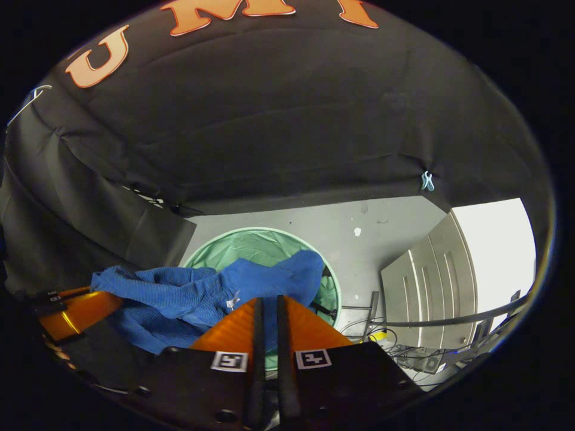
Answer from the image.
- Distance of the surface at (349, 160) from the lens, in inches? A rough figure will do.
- 35 inches
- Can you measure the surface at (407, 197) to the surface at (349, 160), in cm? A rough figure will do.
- 56 centimetres
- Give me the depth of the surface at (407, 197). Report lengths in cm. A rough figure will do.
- 109 centimetres
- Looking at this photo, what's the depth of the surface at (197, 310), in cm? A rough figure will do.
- 14 centimetres
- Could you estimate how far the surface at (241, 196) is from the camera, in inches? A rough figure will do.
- 39 inches
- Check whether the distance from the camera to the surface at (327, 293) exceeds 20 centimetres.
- yes
